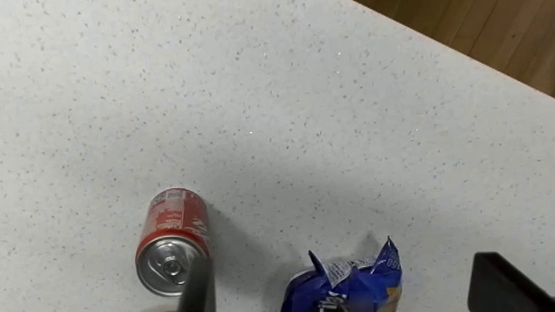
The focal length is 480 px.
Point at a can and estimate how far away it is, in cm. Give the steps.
Location: (174, 235)
Edges: (141, 233), (209, 252)
Size in the image = sqrt((209 - 141)**2 + (252 - 233)**2) = 71 px
True size ~ 5.4 cm
Distance from the camera = focal length * true size / size in the image = 480 * 5.4 / 71 = 36.5 cm
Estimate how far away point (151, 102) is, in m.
0.411
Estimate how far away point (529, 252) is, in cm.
51.0
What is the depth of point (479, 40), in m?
1.276
